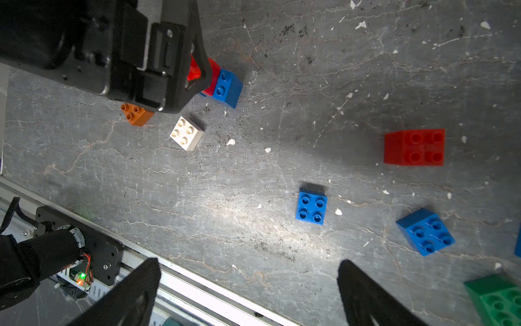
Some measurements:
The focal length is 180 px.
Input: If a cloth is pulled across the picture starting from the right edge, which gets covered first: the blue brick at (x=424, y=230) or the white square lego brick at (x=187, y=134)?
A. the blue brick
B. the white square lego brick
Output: A
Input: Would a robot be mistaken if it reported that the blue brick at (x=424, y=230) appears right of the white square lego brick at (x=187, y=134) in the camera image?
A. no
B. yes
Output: A
